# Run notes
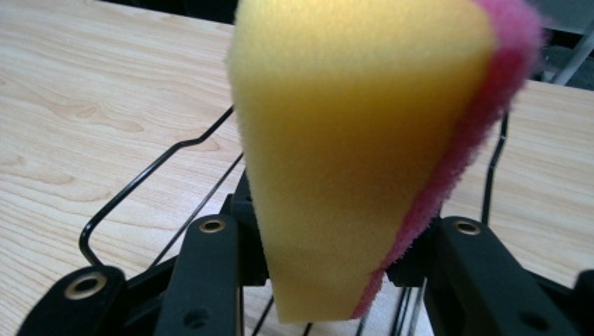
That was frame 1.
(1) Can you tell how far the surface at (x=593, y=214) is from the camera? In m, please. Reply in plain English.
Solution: In camera coordinates, the surface at (x=593, y=214) has a depth of 0.182 m.
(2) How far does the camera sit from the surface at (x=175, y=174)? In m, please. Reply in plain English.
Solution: The distance between the lens and the surface at (x=175, y=174) is 0.206 m.
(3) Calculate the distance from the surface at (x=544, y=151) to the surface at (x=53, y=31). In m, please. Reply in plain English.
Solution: The actual distance between the surface at (x=544, y=151) and the surface at (x=53, y=31) is close to 0.491 m.
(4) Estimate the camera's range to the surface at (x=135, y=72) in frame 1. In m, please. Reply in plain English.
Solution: The estimated depth of the surface at (x=135, y=72) in frame 1 from the camera is 0.287 m.
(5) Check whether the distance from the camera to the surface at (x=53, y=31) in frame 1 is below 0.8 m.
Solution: yep
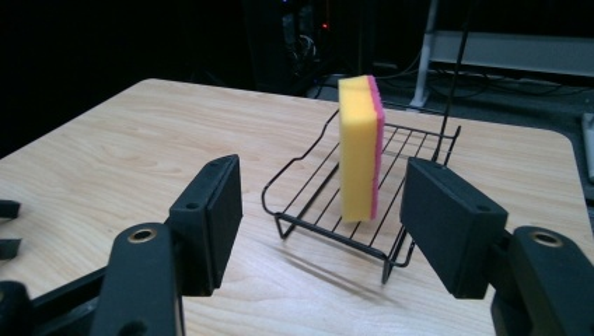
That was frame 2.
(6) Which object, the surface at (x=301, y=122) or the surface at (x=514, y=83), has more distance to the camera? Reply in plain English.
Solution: Comparing how far the surface at (x=301, y=122) and the surface at (x=514, y=83) are from the camera, the farther is the surface at (x=514, y=83).
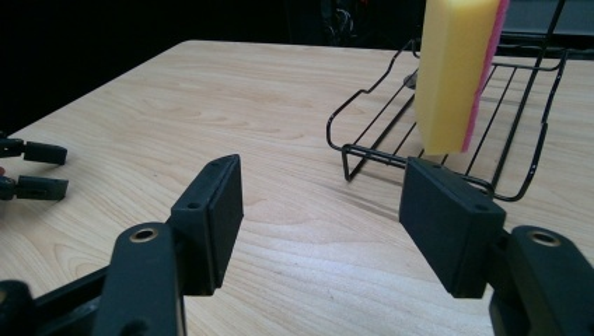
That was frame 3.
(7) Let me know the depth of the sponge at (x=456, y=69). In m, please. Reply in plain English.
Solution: The camera sees the sponge at (x=456, y=69) at a depth of 0.183 m.
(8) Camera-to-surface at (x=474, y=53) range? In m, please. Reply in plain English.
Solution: The camera sees the surface at (x=474, y=53) at a depth of 0.175 m.
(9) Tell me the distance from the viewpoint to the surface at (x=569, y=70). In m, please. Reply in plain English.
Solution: The surface at (x=569, y=70) lies at roughly 0.344 m from the camera.
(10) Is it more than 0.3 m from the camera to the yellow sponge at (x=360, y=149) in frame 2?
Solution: nope
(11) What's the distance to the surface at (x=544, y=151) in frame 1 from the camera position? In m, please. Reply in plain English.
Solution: The picture puts the surface at (x=544, y=151) in frame 1 at a depth of 0.216 m.
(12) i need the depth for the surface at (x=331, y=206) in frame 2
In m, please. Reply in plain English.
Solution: The distance from the camera to the surface at (x=331, y=206) in frame 2 is 0.342 m.
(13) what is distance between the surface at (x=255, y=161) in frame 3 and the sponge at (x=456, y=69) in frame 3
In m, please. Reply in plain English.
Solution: The distance from the surface at (x=255, y=161) in frame 3 to the sponge at (x=456, y=69) in frame 3 is 0.202 m.
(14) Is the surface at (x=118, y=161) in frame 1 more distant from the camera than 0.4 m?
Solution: nope
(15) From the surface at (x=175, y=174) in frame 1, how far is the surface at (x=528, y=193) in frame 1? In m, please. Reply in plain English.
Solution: From the surface at (x=175, y=174) in frame 1 to the surface at (x=528, y=193) in frame 1 it is 0.231 m.
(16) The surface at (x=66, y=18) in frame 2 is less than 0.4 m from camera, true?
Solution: nope
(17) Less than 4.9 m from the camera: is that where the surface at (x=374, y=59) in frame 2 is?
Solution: yep
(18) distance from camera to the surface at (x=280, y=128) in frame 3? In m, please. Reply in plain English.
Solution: The surface at (x=280, y=128) in frame 3 sits 0.359 m from the camera.
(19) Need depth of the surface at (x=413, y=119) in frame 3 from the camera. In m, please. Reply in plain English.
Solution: From where the picture was taken, the surface at (x=413, y=119) in frame 3 is about 0.329 m away.
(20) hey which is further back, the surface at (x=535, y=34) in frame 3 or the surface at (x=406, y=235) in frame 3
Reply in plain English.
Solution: Of the two, the surface at (x=535, y=34) in frame 3 and the surface at (x=406, y=235) in frame 3, the farther is the surface at (x=535, y=34) in frame 3.
